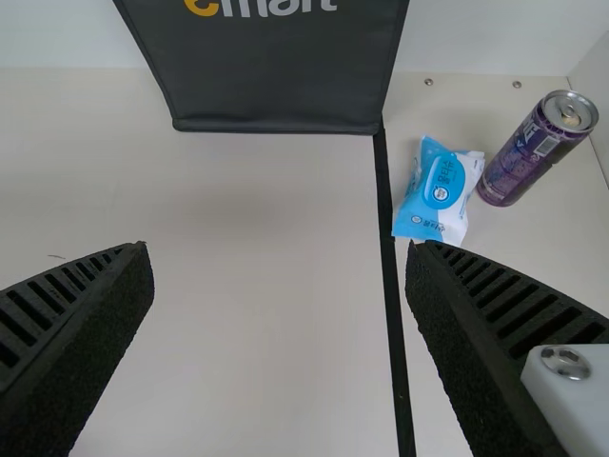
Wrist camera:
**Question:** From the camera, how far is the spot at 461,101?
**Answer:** 22.5 inches

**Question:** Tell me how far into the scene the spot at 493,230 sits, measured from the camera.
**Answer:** 18.8 inches

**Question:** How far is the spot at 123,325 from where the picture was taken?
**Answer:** 3.7 inches

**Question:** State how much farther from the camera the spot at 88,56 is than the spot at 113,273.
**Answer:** 18.9 inches

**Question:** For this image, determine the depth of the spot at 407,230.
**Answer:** 17.8 inches

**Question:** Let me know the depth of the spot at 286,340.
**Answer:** 16.4 inches

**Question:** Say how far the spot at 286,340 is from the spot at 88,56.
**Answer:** 20.7 inches

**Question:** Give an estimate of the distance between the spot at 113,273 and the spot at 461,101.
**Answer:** 23.4 inches

